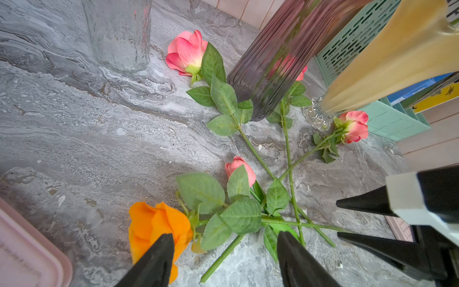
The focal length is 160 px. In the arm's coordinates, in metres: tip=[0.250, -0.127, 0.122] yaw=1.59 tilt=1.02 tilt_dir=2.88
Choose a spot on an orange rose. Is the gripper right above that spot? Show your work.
Orange rose: pixel (155, 221)
Going straight down, the gripper lands at: (194, 238)
Error right in the image ≈ -0.038 m
Error up in the image ≈ 0.011 m
Image right, in the arm's axes = (cos(yaw), sin(yaw)) = (cos(1.59), sin(1.59)) = (-0.019, 1.000)
Image up, in the arm's axes = (-sin(yaw), cos(yaw)) = (-1.000, -0.019)
Move = error right × image right + error up × image up = -0.038 × (-0.019, 1.000) + 0.011 × (-1.000, -0.019) = (-0.010, -0.038) m
Goal = tip + move = (0.250, -0.127) + (-0.010, -0.038) = (0.240, -0.165) m
Distance to move = √((-0.010)² + (-0.038)²) = 0.039 m
Lined up (within 0.02 m)? 0.039 ≥ 0.02, so no
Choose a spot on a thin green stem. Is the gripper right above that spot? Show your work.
Thin green stem: pixel (236, 241)
Going straight down, the gripper lands at: (194, 238)
Error right in the image ≈ 0.061 m
Error up in the image ≈ -0.004 m
Image right, in the arm's axes = (cos(yaw), sin(yaw)) = (cos(1.59), sin(1.59)) = (-0.019, 1.000)
Image up, in the arm's axes = (-sin(yaw), cos(yaw)) = (-1.000, -0.019)
Move = error right × image right + error up × image up = 0.061 × (-0.019, 1.000) + (-0.004) × (-1.000, -0.019) = (0.003, 0.061) m
Goal = tip + move = (0.250, -0.127) + (0.003, 0.061) = (0.253, -0.066) m
Distance to move = √(0.003² + 0.061²) = 0.061 m
Lined up (within 0.02 m)? 0.061 ≥ 0.02, so no
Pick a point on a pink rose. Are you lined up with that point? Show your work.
Pink rose: pixel (238, 160)
Going straight down, the gripper lands at: (194, 238)
Error right in the image ≈ 0.057 m
Error up in the image ≈ 0.089 m
Image right, in the arm's axes = (cos(yaw), sin(yaw)) = (cos(1.59), sin(1.59)) = (-0.019, 1.000)
Image up, in the arm's axes = (-sin(yaw), cos(yaw)) = (-1.000, -0.019)
Move = error right × image right + error up × image up = 0.057 × (-0.019, 1.000) + 0.089 × (-1.000, -0.019) = (-0.090, 0.055) m
Goal = tip + move = (0.250, -0.127) + (-0.090, 0.055) = (0.160, -0.072) m
Distance to move = √((-0.090)² + 0.055²) = 0.105 m
Lined up (within 0.02 m)? 0.105 ≥ 0.02, so no
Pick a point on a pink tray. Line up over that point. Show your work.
Pink tray: pixel (42, 265)
Going straight down, the gripper lands at: (194, 238)
Error right in the image ≈ -0.109 m
Error up in the image ≈ -0.017 m
Image right, in the arm's axes = (cos(yaw), sin(yaw)) = (cos(1.59), sin(1.59)) = (-0.019, 1.000)
Image up, in the arm's axes = (-sin(yaw), cos(yaw)) = (-1.000, -0.019)
Move = error right × image right + error up × image up = -0.109 × (-0.019, 1.000) + (-0.017) × (-1.000, -0.019) = (0.019, -0.109) m
Goal = tip + move = (0.250, -0.127) + (0.019, -0.109) = (0.269, -0.236) m
Distance to move = √(0.019² + (-0.109)²) = 0.111 m
Lined up already (within 0.02 m)? 0.111 ≥ 0.02, so no
